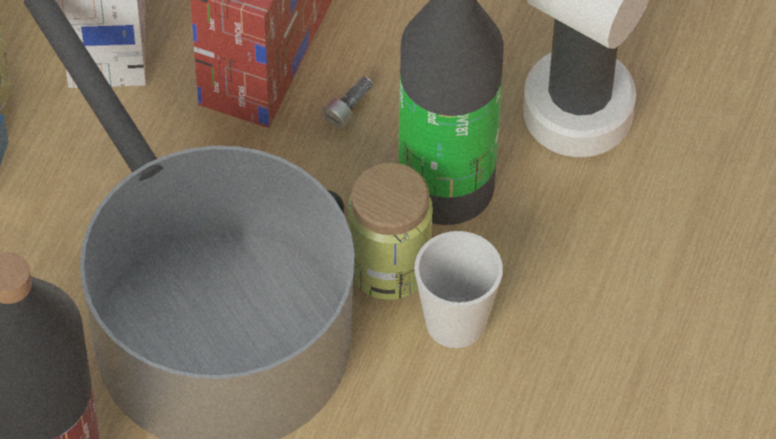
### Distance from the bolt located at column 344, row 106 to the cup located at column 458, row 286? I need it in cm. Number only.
18

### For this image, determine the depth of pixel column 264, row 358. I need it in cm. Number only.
238

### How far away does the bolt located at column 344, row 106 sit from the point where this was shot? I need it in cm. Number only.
248

